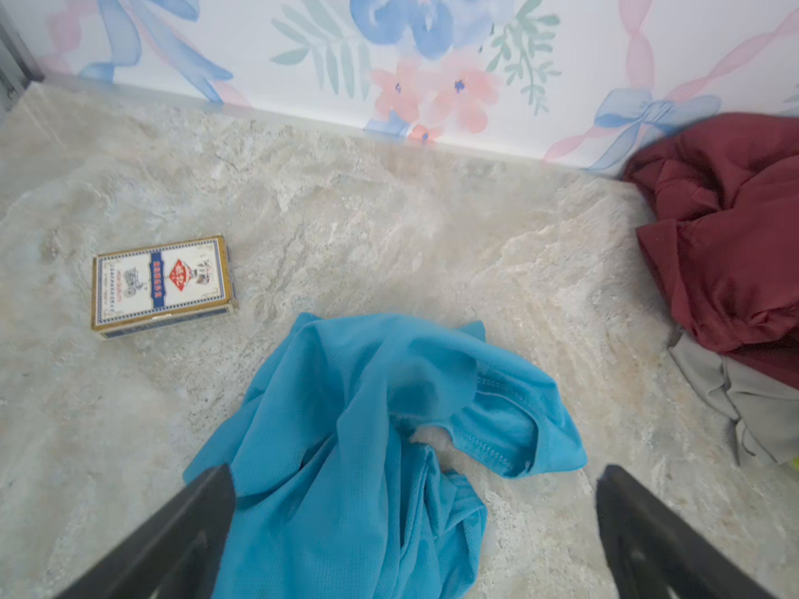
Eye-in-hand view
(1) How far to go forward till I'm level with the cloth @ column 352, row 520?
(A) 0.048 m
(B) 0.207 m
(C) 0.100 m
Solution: (A) 0.048 m
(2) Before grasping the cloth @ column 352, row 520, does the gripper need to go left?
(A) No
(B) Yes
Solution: (B) Yes
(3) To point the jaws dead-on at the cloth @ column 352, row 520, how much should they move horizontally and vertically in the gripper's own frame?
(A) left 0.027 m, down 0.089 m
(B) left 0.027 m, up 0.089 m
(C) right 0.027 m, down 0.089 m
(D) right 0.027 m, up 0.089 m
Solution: (A) left 0.027 m, down 0.089 m
